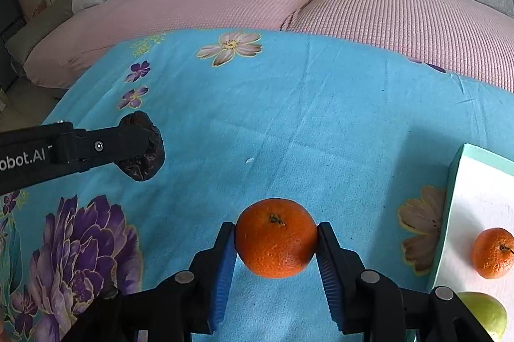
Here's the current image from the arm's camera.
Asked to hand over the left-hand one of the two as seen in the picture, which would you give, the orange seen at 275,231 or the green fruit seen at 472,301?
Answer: the orange
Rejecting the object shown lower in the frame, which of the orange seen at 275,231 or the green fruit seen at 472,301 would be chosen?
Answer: the orange
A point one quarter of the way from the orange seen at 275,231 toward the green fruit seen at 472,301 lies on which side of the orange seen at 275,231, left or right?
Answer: right
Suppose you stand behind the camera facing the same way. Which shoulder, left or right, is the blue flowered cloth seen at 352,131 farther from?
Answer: left
